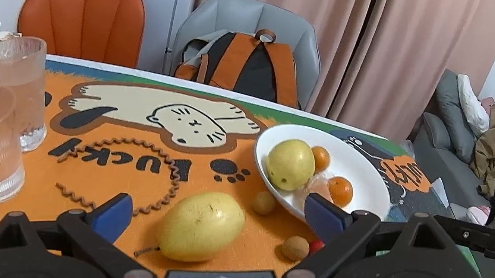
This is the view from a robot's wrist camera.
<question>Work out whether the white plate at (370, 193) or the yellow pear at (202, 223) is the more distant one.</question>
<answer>The white plate lies farther out.</answer>
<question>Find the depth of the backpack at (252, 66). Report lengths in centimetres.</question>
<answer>78.2 cm or so.</answer>
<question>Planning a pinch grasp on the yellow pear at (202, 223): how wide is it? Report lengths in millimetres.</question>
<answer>It's about 55 mm across.</answer>
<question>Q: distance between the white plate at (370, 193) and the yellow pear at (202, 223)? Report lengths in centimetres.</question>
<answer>It's about 26.8 cm.</answer>
